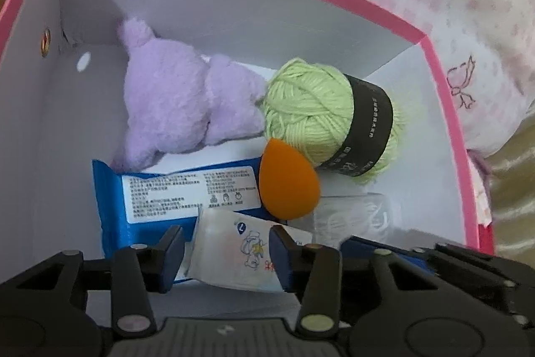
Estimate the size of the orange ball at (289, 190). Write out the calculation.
True size ~ 4.8 cm
Endpoints: (289, 145), (289, 219)
Size in pixels = 219 - 145 = 74 px
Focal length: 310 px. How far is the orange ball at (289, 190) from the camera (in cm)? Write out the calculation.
Distance from the camera = focal length * true size / size in pixels = 310 * 4.8 / 74 = 20.1 cm
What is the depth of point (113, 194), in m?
0.170
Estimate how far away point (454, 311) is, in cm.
5.3
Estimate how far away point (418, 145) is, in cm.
22.4
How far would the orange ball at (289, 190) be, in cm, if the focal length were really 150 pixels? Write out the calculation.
Distance from the camera = focal length * true size / size in pixels = 150 * 4.8 / 74 = 9.7 cm
